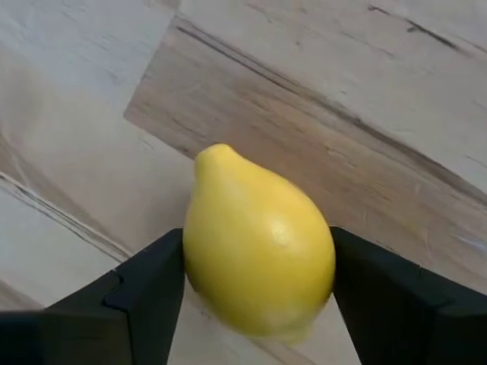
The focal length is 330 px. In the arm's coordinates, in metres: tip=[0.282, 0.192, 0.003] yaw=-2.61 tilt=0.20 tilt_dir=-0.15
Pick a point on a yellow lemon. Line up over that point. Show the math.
Yellow lemon: pixel (258, 244)
Where the gripper would land: (261, 239)
Offset right in the picture ≈ 0.000 m
Offset up in the picture ≈ 0.007 m
Picture right, in the arm's axes = (cos(yaw), sin(yaw)) = (cos(-2.61), sin(-2.61)) = (-0.862, -0.507)
Picture up, in the arm's axes = (-sin(yaw), cos(yaw)) = (0.507, -0.862)
Move = offset right · picture right + offset up · picture up = 0.000 · (-0.862, -0.507) + 0.007 · (0.507, -0.862) = (0.004, -0.006) m
Goal = tip + move = (0.282, 0.192) + (0.004, -0.006) = (0.286, 0.186) m
Distance to move = √(0.004² + (-0.006)²) = 0.007 m
Lined up already (within 0.02 m)? 0.007 < 0.02, so yes
